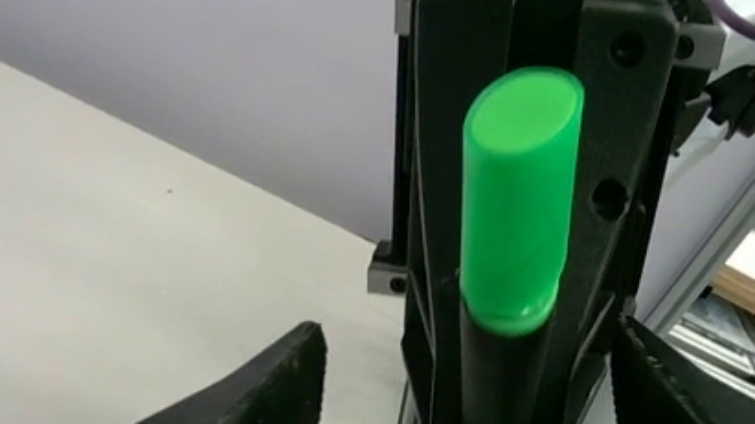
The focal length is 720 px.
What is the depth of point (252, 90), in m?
0.806
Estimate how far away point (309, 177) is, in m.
0.851
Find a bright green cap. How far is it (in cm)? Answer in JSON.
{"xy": [520, 151], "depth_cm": 9.7}
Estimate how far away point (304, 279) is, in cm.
69.6
